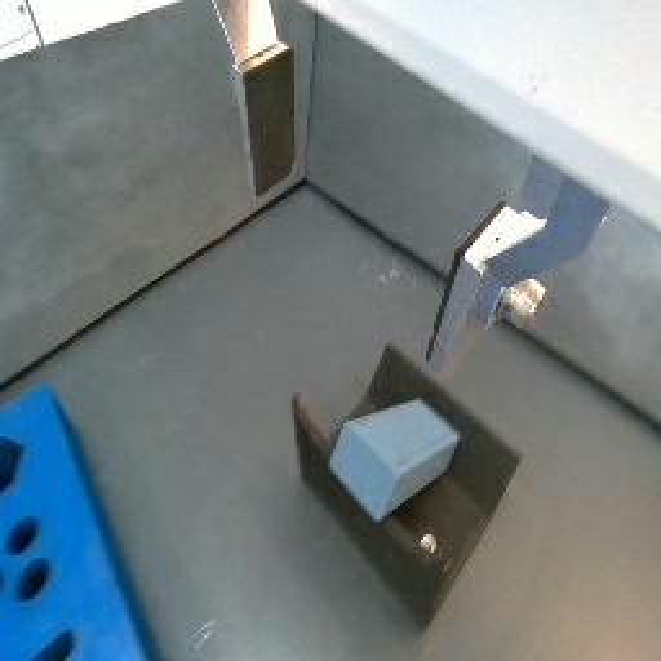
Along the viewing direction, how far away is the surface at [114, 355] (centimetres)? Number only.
39.9
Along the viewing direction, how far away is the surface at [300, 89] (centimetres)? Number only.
54.8
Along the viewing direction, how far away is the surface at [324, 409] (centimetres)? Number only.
35.4
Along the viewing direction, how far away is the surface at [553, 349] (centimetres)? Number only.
36.8
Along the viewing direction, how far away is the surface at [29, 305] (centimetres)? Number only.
39.0
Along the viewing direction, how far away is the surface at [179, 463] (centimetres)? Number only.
33.1
